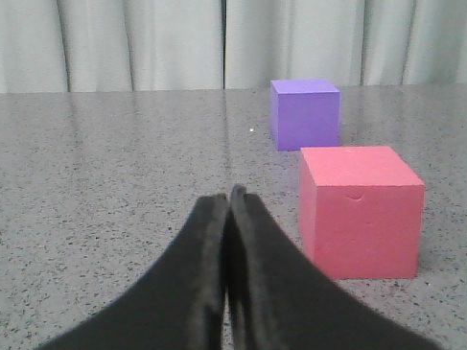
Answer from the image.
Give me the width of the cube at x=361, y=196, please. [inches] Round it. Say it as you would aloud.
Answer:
three inches
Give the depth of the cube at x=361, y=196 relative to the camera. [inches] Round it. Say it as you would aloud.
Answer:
ten inches
